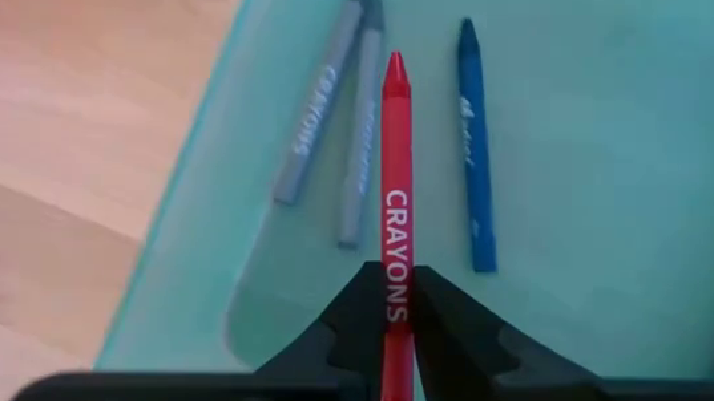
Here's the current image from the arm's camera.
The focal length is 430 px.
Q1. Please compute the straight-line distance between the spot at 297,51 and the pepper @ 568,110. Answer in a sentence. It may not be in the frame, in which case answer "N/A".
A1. N/A

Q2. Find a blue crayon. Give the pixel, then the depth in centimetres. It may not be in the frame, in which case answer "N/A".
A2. 474,145, 15.3 cm

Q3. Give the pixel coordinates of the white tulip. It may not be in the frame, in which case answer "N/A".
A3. N/A

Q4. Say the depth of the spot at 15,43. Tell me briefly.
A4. 16.4 cm from the camera.

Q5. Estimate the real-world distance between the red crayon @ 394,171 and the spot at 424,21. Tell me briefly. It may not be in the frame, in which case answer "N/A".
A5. 8.5 cm or so.

